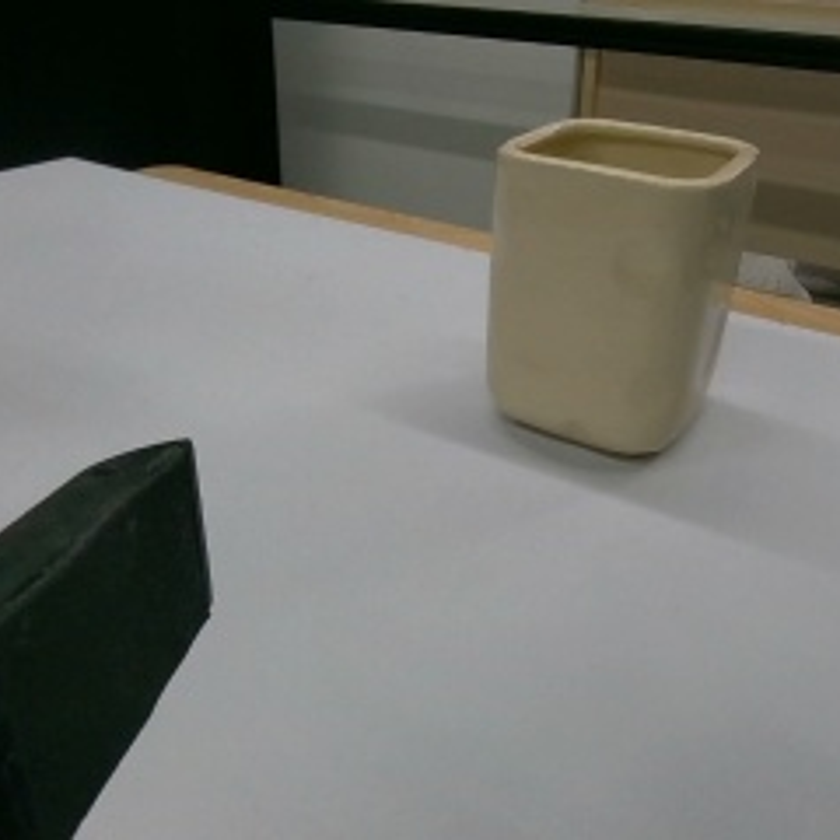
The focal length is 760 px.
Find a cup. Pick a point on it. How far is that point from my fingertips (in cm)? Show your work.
Where the fingertips would meet: at (552, 463), depth: about 11.2 cm
Cup: at (621, 194), depth: about 23.9 cm
Forward = object depth - fingertip depth = 23.9 - 11.2 = 12.7 cm
Right of the fingertips: about 3.2 cm
Down from the fingertips: about -7.7 cm
Straight-line distance = sqrt(forward^2 + right^2 + down^2) = sqrt(12.7^2 + 3.2^2 + (-7.7)^2) = 15.2 cm
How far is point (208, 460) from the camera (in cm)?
28.3
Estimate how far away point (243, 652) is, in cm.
20.6
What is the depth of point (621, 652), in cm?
21.2
